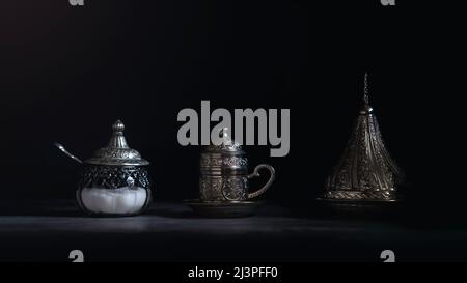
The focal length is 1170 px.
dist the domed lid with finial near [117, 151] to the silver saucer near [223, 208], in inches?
6.4 in
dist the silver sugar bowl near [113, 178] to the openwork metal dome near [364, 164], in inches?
13.6 in
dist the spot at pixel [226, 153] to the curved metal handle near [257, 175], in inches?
2.4 in
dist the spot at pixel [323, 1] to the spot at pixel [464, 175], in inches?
13.8 in
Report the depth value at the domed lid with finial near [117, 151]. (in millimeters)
1588 mm
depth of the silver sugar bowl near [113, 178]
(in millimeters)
1559 mm
